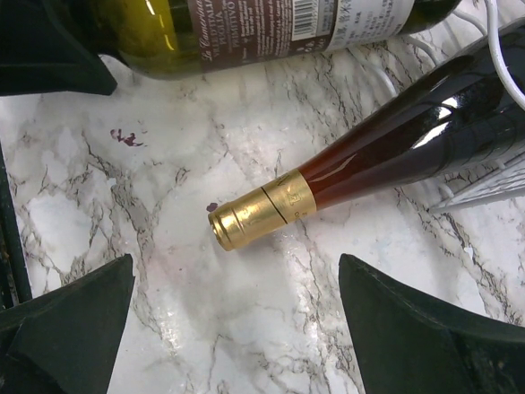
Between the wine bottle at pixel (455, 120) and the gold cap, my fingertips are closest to the gold cap.
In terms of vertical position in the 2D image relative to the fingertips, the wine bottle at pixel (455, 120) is further up.
